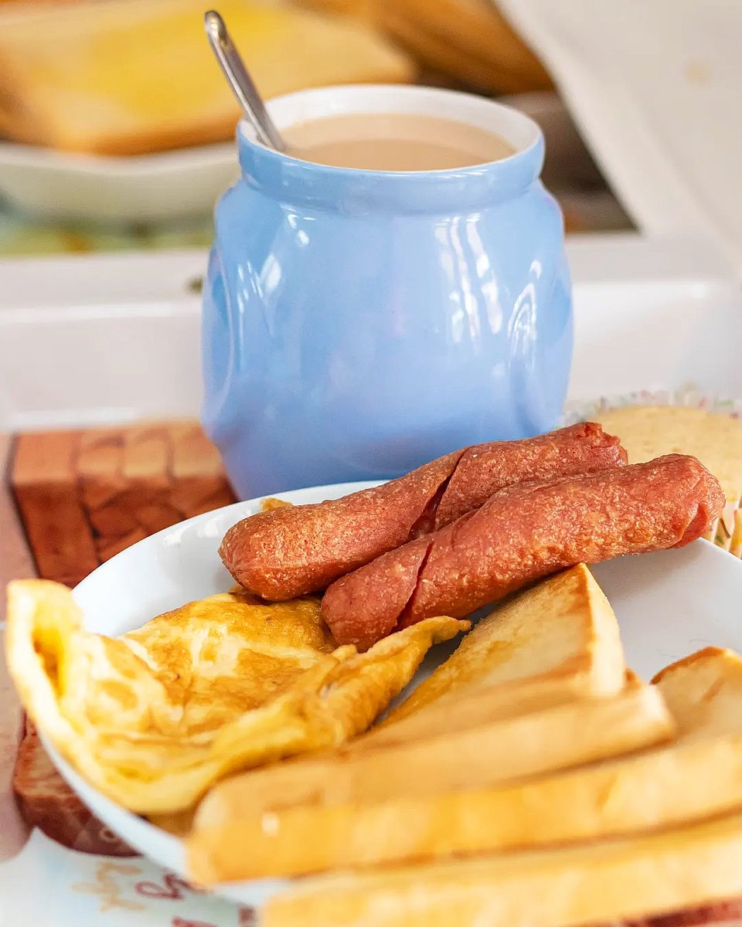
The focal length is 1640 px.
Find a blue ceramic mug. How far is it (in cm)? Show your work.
Location: (380, 303)
Edges: (219, 448), (542, 156)
Size in pixels = √((542 − 219)² + (448 − 156)²) = 435 px
Real size ≈ 11.2 cm
Distance from the camera = focal length × real size ÷ size in pixels = 1640 × 11.2 ÷ 435 = 42.2 cm
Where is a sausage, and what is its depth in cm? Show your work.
Location: (397, 511)
Edges: (230, 572), (611, 436)
Size in pixels = √((611 − 230)² + (572 − 436)²) = 405 px
Real size ≈ 9.9 cm
Distance from the camera = focal length × real size ÷ size in pixels = 1640 × 9.9 ÷ 405 = 40.1 cm
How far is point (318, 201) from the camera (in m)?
0.408
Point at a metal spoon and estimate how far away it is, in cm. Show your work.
Location: (240, 82)
Edges: (205, 13), (277, 150)
Size in pixels = √((277 − 205)² + (150 − 13)²) = 155 px
Real size ≈ 4.1 cm
Distance from the camera = focal length × real size ÷ size in pixels = 1640 × 4.1 ÷ 155 = 43.4 cm
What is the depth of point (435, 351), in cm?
41.9
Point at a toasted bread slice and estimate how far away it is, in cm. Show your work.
Location: (411, 775)
Edges: (188, 842), (663, 704)
Size in pixels = √((663 − 188)² + (842 − 704)²) = 495 px
Real size ≈ 9.6 cm
Distance from the camera = focal length × real size ÷ size in pixels = 1640 × 9.6 ÷ 495 = 31.8 cm
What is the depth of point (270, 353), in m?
0.424
